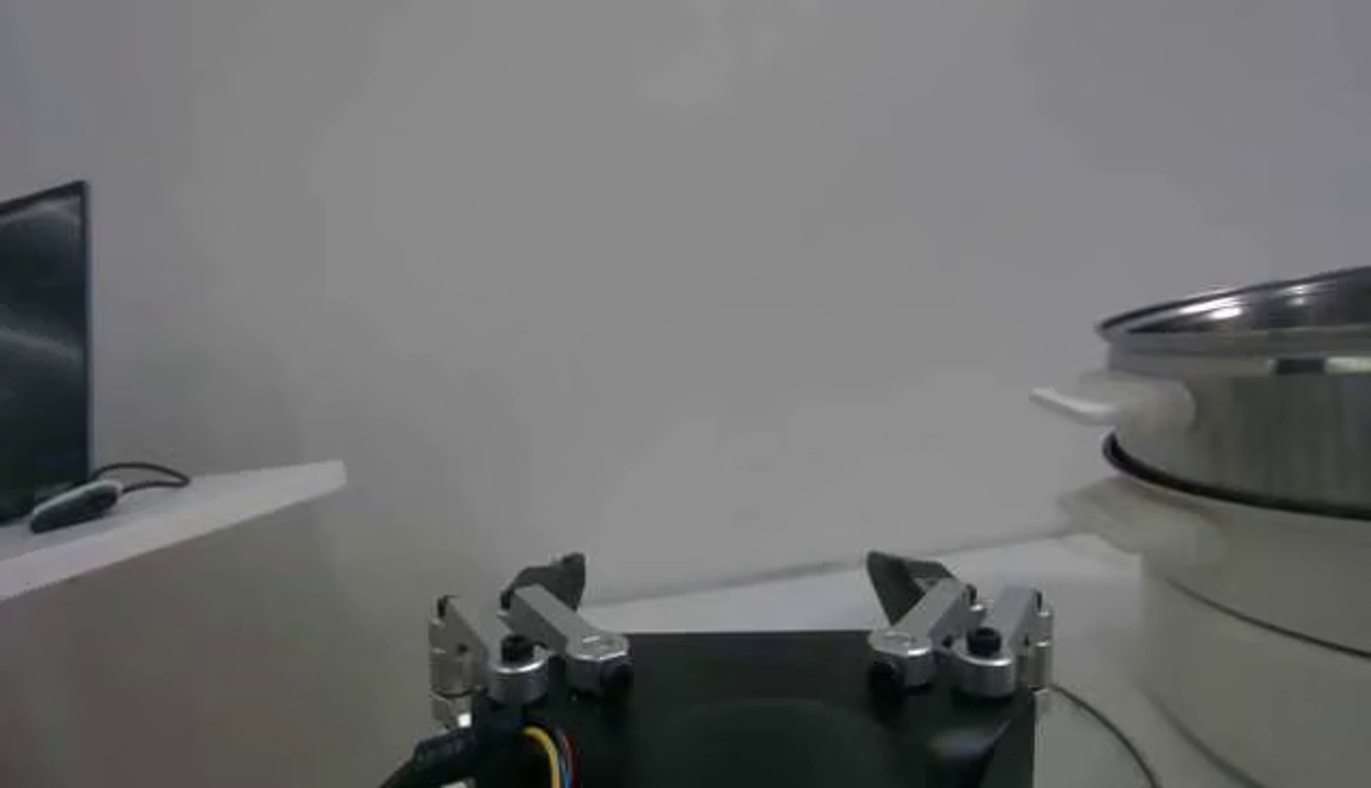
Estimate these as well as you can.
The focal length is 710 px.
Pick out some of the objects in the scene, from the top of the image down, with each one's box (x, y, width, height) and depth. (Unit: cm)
1. black monitor: [0, 182, 90, 340]; 53.8 cm
2. white steamer pot: [1058, 478, 313, 177]; 27.2 cm
3. computer mouse: [30, 480, 94, 53]; 40.2 cm
4. white steamer pot: [1142, 576, 229, 212]; 29.1 cm

